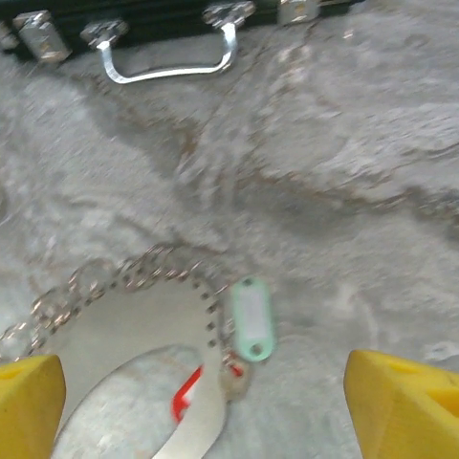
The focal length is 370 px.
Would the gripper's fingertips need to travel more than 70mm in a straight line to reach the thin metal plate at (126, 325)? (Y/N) Y
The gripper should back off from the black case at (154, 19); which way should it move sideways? right
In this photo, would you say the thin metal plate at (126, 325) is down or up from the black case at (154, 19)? down
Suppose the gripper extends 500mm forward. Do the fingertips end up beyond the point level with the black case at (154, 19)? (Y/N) Y
